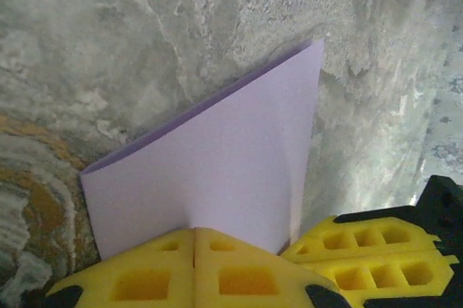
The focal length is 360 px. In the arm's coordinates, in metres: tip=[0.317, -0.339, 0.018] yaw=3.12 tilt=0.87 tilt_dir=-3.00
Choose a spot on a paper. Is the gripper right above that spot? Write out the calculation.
Paper: at (223, 168)
Going straight down, the gripper lands at: (182, 244)
Gap right in the picture ~ 0.016 m
Gap up in the picture ~ 0.016 m
Picture right, in the arm's axes = (cos(yaw), sin(yaw)) = (cos(3.12), sin(3.12)) = (-1.000, 0.022)
Picture up, in the arm's axes = (-sin(yaw), cos(yaw)) = (-0.022, -1.000)
Move = gap right * picture right + gap up * picture up = 0.016 * (-1.000, 0.022) + 0.016 * (-0.022, -1.000) = (-0.016, -0.016) m
Target = tip + move = (0.317, -0.339) + (-0.016, -0.016) = (0.301, -0.355) m
Length of the move = sqrt((-0.016)**2 + (-0.016)**2) = 0.023 m
Lined up (within 0.02 m)? 0.023 >= 0.02, so no
